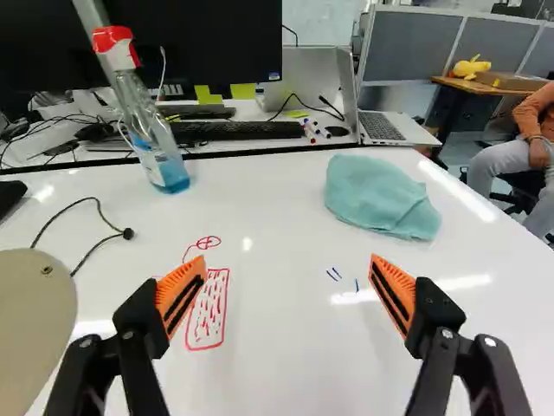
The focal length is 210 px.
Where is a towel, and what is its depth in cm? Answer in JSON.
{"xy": [381, 197], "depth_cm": 35.8}
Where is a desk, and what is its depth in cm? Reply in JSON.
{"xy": [277, 372], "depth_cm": 20.0}
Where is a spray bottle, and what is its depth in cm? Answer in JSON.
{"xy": [149, 126], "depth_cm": 35.6}
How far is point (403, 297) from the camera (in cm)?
12.6
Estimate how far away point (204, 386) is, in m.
0.191
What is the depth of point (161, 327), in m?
0.116
